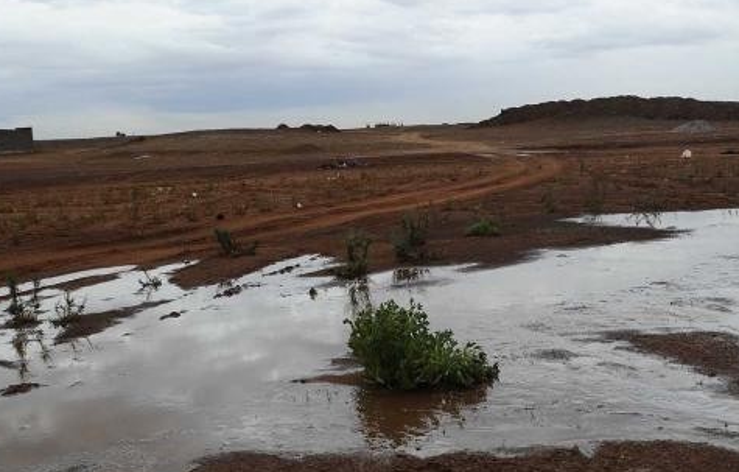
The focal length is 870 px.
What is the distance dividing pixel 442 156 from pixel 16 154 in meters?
29.3

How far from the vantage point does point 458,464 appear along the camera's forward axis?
5600 millimetres

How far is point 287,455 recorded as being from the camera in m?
5.99

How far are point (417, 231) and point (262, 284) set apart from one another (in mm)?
3327

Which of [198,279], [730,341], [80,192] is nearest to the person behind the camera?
[730,341]

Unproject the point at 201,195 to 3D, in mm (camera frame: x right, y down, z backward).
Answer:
(-5059, -1202, -26582)

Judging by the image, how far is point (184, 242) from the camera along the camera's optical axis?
17389 mm

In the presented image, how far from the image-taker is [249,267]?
13.9 metres

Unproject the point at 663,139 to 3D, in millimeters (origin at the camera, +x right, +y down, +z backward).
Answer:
(18653, -6105, -54851)

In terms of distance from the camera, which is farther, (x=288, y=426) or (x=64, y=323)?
(x=64, y=323)

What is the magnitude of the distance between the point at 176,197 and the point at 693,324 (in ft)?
65.5

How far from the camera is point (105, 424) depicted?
6.94 meters

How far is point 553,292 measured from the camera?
36.1 feet

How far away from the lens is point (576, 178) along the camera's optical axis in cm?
2820

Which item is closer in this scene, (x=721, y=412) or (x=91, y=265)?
(x=721, y=412)

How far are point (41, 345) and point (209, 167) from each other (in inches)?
1269

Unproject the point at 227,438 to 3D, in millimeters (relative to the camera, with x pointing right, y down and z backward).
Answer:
(-1055, 1511, -6453)

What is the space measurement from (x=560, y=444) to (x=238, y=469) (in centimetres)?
220

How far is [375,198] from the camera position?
2438cm

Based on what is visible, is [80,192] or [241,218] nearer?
[241,218]

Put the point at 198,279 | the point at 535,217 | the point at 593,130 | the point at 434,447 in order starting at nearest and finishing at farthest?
the point at 434,447
the point at 198,279
the point at 535,217
the point at 593,130

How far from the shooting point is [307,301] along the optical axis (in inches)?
443

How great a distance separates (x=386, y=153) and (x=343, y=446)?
42.9 meters
